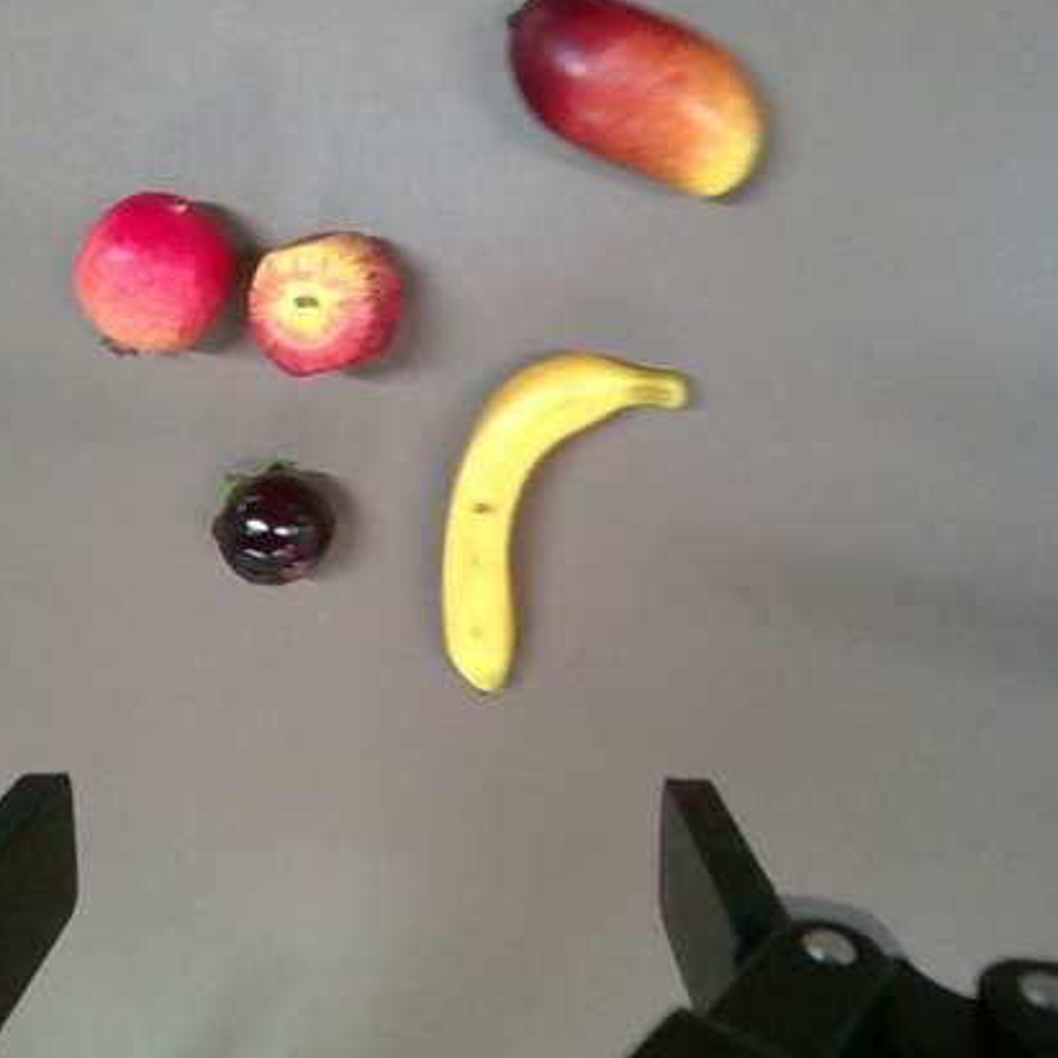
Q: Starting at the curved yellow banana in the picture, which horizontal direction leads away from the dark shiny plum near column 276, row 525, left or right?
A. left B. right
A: B
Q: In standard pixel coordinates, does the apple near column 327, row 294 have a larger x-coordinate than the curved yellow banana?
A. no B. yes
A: A
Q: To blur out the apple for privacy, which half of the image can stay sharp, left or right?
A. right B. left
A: A
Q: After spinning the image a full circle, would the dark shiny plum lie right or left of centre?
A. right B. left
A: B
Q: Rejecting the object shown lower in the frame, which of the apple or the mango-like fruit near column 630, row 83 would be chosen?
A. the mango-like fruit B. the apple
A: A
